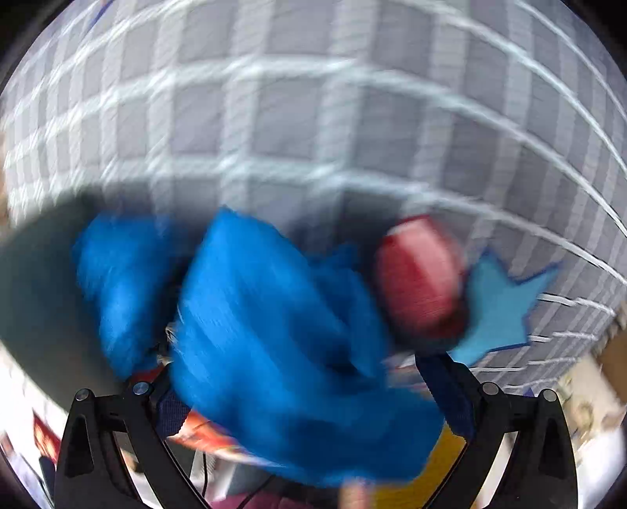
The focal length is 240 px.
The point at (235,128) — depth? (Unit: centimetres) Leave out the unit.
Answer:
8
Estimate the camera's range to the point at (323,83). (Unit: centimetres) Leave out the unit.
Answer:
7
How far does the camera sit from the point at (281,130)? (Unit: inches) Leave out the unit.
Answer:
3
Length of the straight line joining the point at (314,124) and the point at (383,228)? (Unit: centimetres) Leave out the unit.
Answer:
5
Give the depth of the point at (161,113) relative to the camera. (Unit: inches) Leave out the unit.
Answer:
3
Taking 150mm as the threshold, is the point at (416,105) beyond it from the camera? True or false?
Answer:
False
